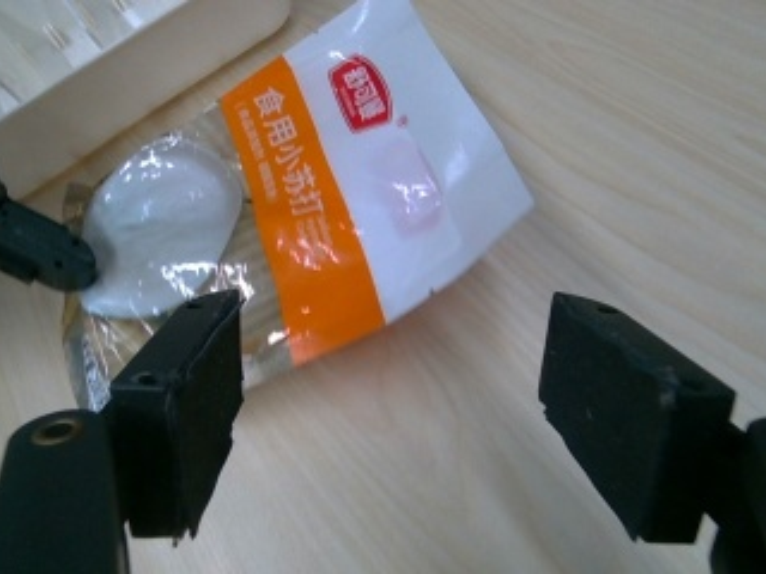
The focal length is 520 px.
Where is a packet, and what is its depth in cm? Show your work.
Position in the image: (355, 142)
Edges: (70, 362), (470, 99)
Apparent size = √((470 − 70)² + (362 − 99)²) = 479 px
Actual size ≈ 19.6 cm
Distance from the camera = focal length × actual size ÷ apparent size = 520 × 19.6 ÷ 479 = 21.3 cm
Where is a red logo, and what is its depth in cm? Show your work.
Position in the image: (362, 94)
Edges: (338, 102), (384, 83)
Apparent size = √((384 − 338)² + (102 − 83)²) = 50 px
Actual size ≈ 2.1 cm
Distance from the camera = focal length × actual size ÷ apparent size = 520 × 2.1 ÷ 50 = 21.8 cm
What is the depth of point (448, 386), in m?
0.19
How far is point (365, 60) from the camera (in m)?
0.23
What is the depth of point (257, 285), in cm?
20.0
